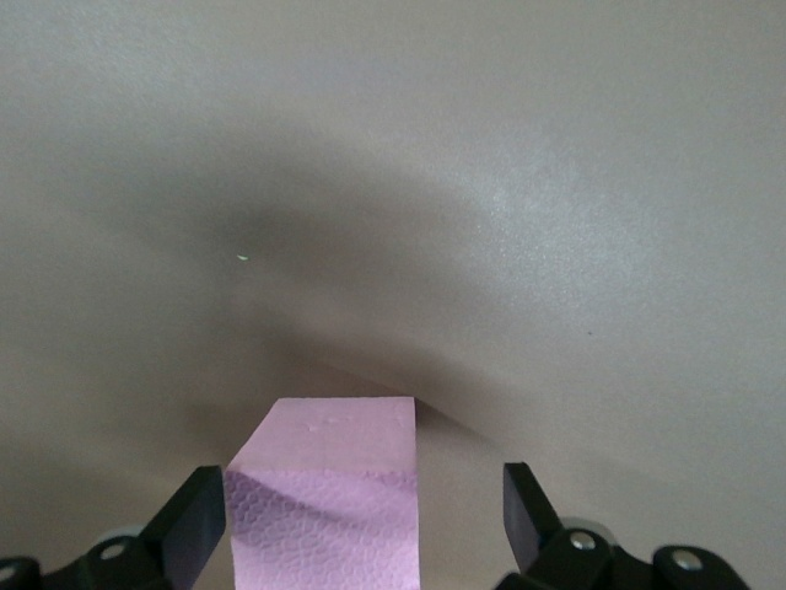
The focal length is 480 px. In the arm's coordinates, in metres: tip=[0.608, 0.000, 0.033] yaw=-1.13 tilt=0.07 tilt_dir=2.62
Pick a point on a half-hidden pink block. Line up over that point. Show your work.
Half-hidden pink block: pixel (329, 497)
Spot straight below the gripper: (364, 470)
Offset right in the picture ≈ -0.006 m
Offset up in the picture ≈ 0.005 m, ignoring height (the point only appears below the landing spot because of the viewpoint)
Picture right, in the arm's axes = (cos(yaw), sin(yaw)) = (cos(-1.13), sin(-1.13)) = (0.427, -0.904)
Picture up, in the arm's axes = (-sin(yaw), cos(yaw)) = (0.904, 0.427)
Move = offset right × picture right + offset up × picture up = -0.006 × (0.427, -0.904) + 0.005 × (0.904, 0.427) = (0.002, 0.008) m
Target = tip + move = (0.608, 0.000) + (0.002, 0.008) = (0.610, 0.008) m
Length of the move = √(0.002² + 0.008²) = 0.008 m
Lined up already (within 0.02 m)? 0.008 < 0.02, so yes
